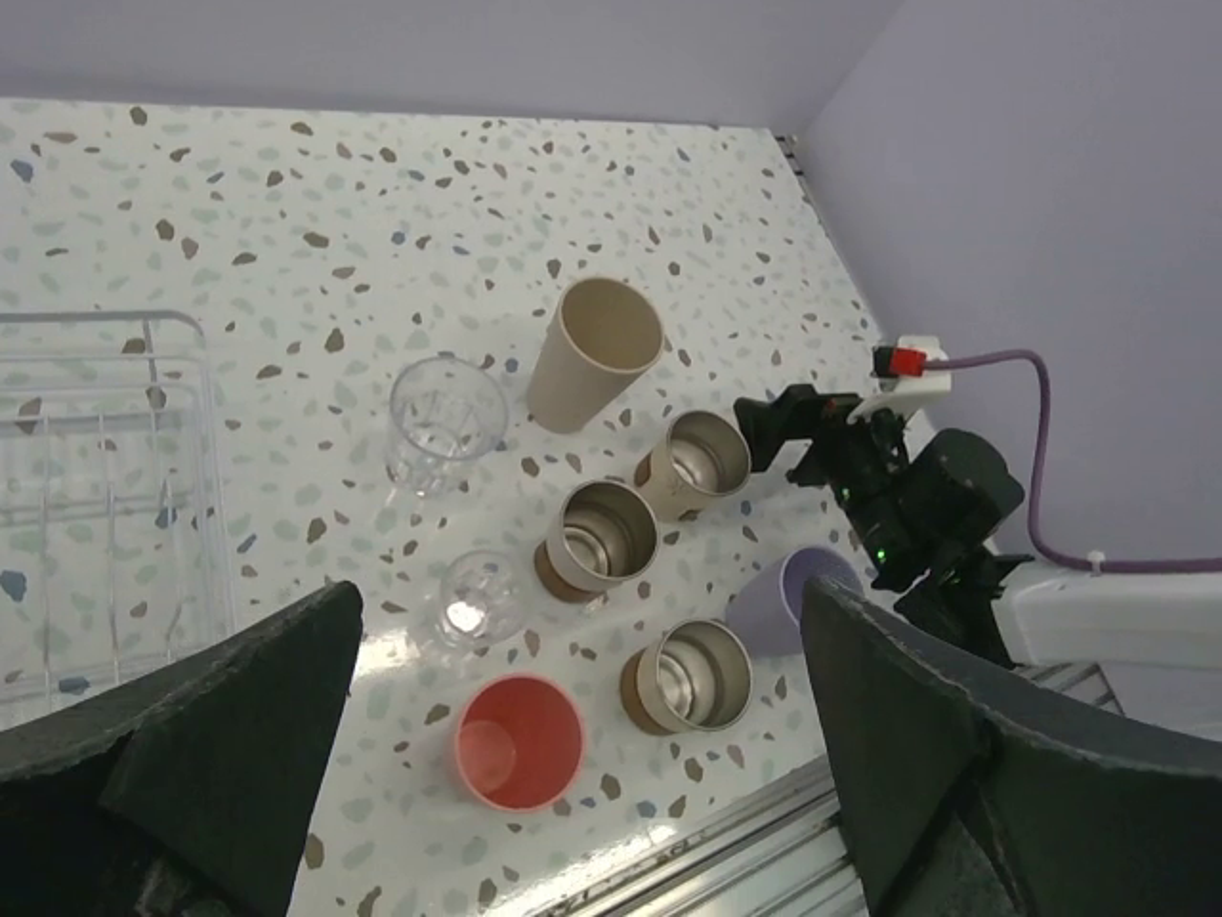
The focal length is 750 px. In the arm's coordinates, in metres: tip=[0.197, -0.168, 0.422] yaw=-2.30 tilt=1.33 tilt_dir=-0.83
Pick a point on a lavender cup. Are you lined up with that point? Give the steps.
Lavender cup: pixel (766, 612)
Going straight down, the gripper lands at: (367, 766)
Gap right in the image ≈ 0.271 m
Gap up in the image ≈ 0.112 m
Image right, in the arm's axes = (cos(yaw), sin(yaw)) = (cos(-2.30), sin(-2.30)) = (-0.666, -0.746)
Image up, in the arm's axes = (-sin(yaw), cos(yaw)) = (0.746, -0.666)
Move = gap right · image right + gap up · image up = 0.271 · (-0.666, -0.746) + 0.112 · (0.746, -0.666) = (-0.097, -0.277) m
Target = tip + move = (0.197, -0.168) + (-0.097, -0.277) = (0.100, -0.445) m
Length of the move = √((-0.097)² + (-0.277)²) = 0.293 m
Lined up (within 0.02 m)? 0.293 ≥ 0.02, so no
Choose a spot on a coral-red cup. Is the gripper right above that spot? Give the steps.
Coral-red cup: pixel (520, 740)
Going straight down, the gripper lands at: (367, 766)
Gap right in the image ≈ 0.097 m
Gap up in the image ≈ 0.019 m
Image right, in the arm's axes = (cos(yaw), sin(yaw)) = (cos(-2.30), sin(-2.30)) = (-0.666, -0.746)
Image up, in the arm's axes = (-sin(yaw), cos(yaw)) = (0.746, -0.666)
Move = gap right · image right + gap up · image up = 0.097 · (-0.666, -0.746) + 0.019 · (0.746, -0.666) = (-0.050, -0.085) m
Target = tip + move = (0.197, -0.168) + (-0.050, -0.085) = (0.147, -0.253) m
Length of the move = √((-0.050)² + (-0.085)²) = 0.099 m
Lined up (within 0.02 m)? 0.099 ≥ 0.02, so no
